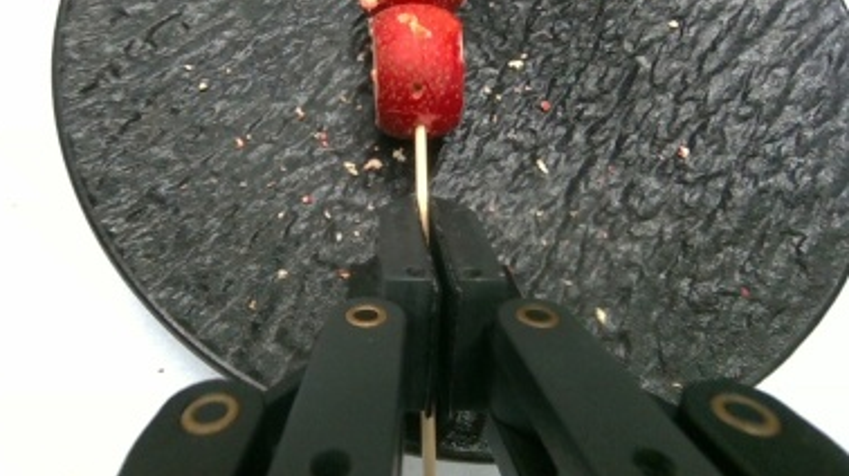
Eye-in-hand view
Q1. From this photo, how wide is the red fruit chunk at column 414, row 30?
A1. Roughly 1.8 cm.

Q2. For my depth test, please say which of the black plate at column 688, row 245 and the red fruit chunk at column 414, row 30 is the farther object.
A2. The black plate.

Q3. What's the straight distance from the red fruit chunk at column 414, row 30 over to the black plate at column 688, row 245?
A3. Roughly 8.4 cm.

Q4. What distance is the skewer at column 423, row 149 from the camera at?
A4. Roughly 10.5 cm.

